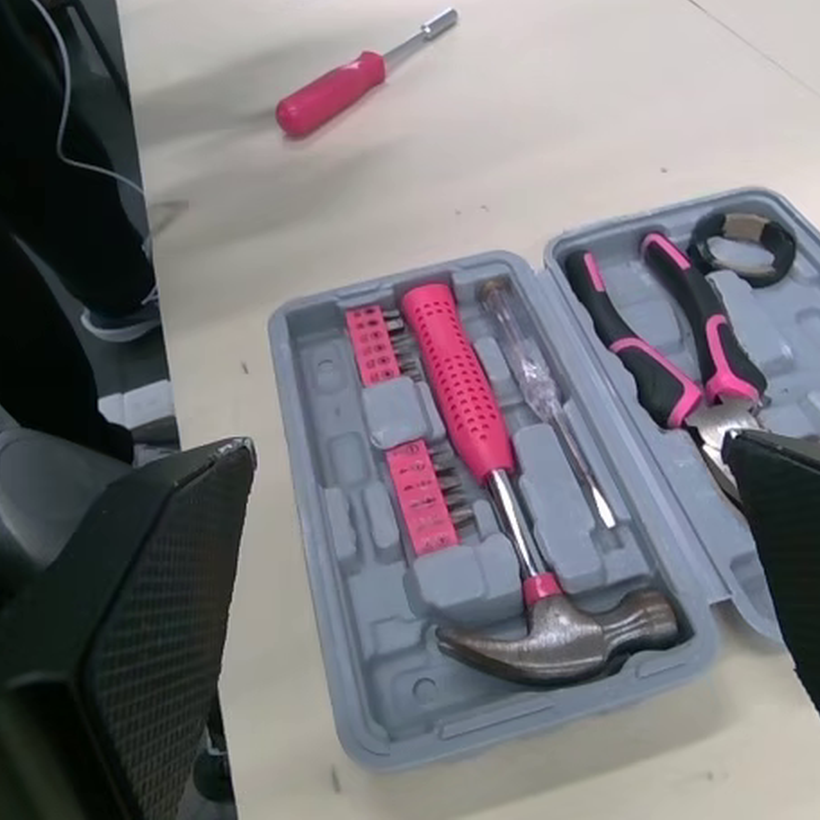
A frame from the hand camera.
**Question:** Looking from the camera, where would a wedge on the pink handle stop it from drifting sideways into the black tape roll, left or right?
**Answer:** right

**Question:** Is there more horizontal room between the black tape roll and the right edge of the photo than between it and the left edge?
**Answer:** no

